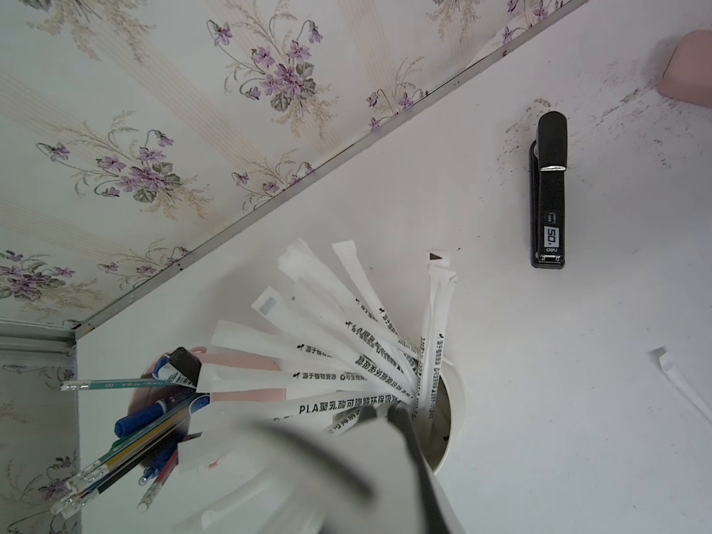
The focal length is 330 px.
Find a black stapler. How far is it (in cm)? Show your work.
Position in the image: (549, 147)
Edges: (548, 112), (548, 268)
Apparent size = 268 - 112 = 156 px
Real size ≈ 15.3 cm
Depth = focal length × real size / apparent size = 330 × 15.3 / 156 = 32.4 cm
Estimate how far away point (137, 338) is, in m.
0.47
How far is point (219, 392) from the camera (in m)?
0.20
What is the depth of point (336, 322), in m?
0.21
